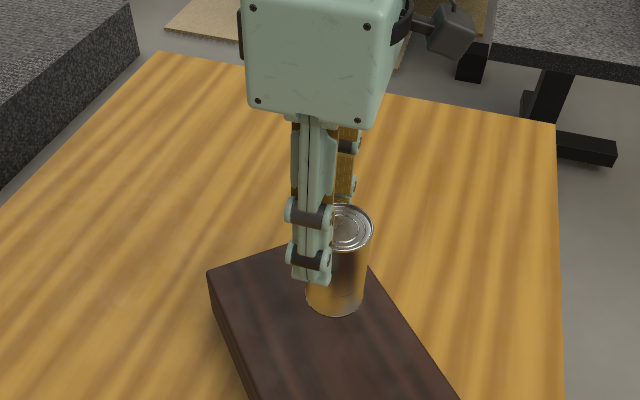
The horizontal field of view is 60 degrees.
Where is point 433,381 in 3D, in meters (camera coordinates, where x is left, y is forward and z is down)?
(-0.114, 0.553, 0.182)

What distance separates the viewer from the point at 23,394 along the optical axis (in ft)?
2.007

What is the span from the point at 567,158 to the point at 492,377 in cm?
130.0

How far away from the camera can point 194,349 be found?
2.160 feet

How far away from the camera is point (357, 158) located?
3.020 feet

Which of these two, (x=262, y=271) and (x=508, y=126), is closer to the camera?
(x=262, y=271)

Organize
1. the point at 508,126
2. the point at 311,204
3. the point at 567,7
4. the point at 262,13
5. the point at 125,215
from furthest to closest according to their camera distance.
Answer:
the point at 567,7, the point at 508,126, the point at 125,215, the point at 311,204, the point at 262,13

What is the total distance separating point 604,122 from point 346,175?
5.976 ft

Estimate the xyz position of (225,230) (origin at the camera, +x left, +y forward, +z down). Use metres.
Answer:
(0.136, 0.796, 0.044)

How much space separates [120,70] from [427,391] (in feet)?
6.201

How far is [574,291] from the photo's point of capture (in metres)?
1.437

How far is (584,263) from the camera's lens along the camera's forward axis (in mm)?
1506

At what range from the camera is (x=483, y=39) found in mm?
2387

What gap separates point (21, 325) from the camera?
2.209ft

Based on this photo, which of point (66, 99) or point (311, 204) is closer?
point (311, 204)

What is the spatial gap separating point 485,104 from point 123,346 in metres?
1.698

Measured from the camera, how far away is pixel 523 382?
0.643 meters

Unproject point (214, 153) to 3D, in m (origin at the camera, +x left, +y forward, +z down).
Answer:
(0.175, 0.917, -0.077)

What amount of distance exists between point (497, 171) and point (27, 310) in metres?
0.717

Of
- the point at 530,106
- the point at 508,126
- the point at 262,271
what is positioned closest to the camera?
the point at 262,271

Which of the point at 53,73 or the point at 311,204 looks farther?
the point at 53,73

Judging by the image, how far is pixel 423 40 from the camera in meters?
2.362

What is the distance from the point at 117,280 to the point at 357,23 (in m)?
0.562
